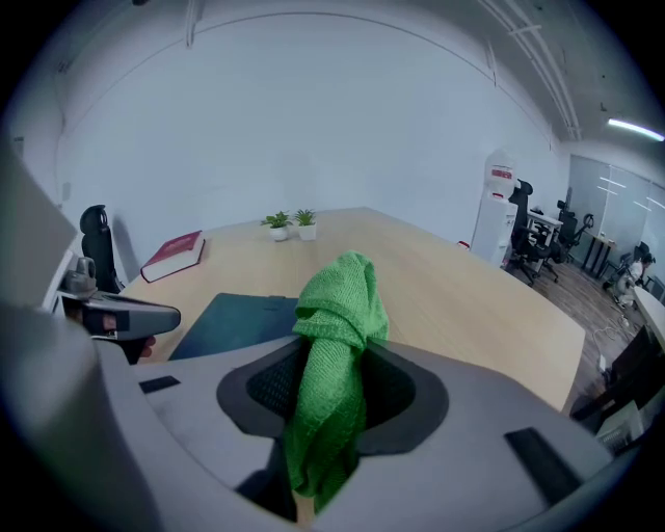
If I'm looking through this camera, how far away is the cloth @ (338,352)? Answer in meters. 0.076 meters
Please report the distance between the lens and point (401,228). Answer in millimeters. 523 millimeters
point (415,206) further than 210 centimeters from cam nope
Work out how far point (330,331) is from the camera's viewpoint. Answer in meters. 0.081 meters
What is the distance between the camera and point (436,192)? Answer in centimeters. 103.3 centimeters
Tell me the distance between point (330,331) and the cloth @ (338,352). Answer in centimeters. 1.2 centimeters
